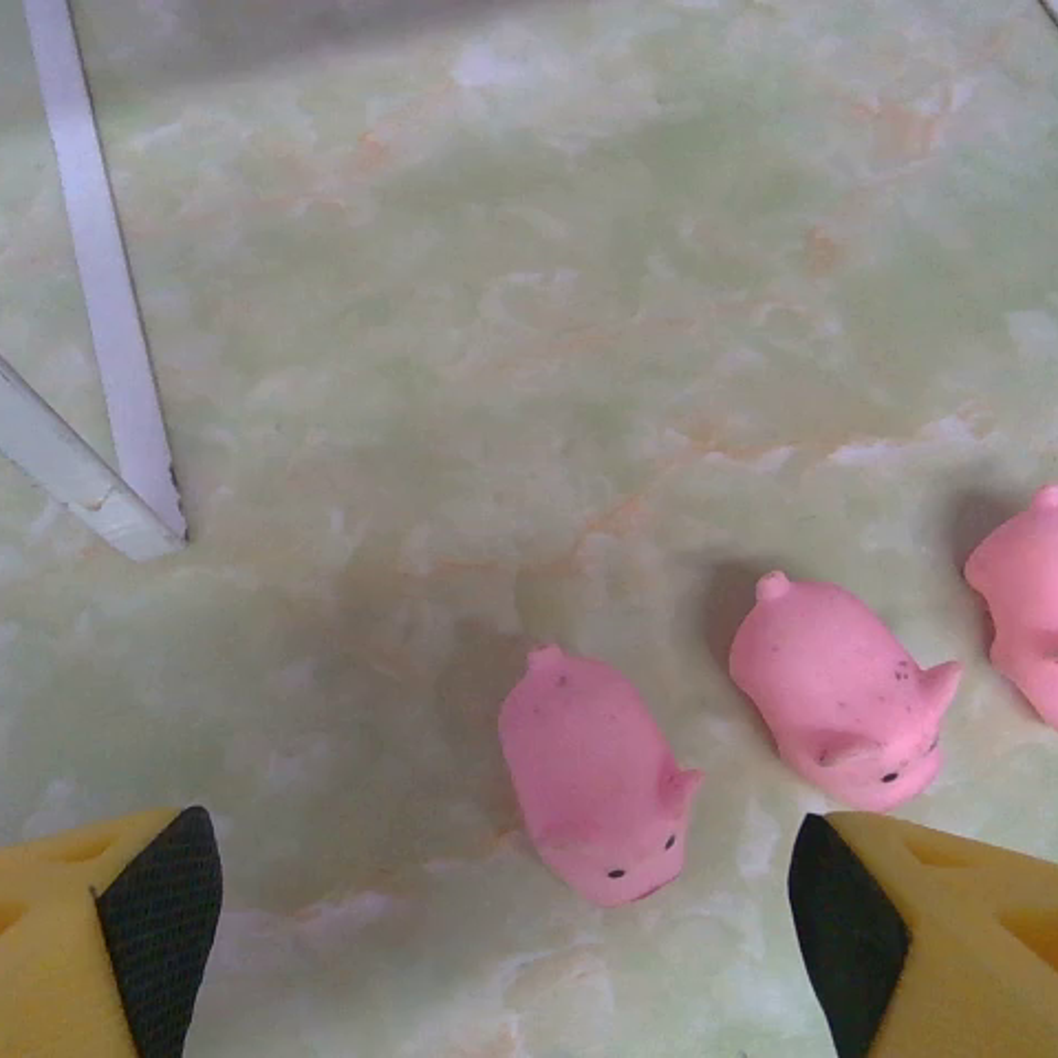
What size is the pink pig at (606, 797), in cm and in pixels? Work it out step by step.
True size ≈ 4.5 cm
Opposite edges: (519, 685), (671, 879)
Size in pixels = √((671 - 519)² + (879 - 685)²) = 246 px
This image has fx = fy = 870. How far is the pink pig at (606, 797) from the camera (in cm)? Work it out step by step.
Distance from the camera = focal length · true size / size in pixels = 870 · 4.5 / 246 = 15.9 cm
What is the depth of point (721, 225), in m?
0.226
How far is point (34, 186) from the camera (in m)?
0.229
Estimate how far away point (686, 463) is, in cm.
20.3
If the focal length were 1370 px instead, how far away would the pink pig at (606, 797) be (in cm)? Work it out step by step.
Distance from the camera = focal length · true size / size in pixels = 1370 · 4.5 / 246 = 25.1 cm
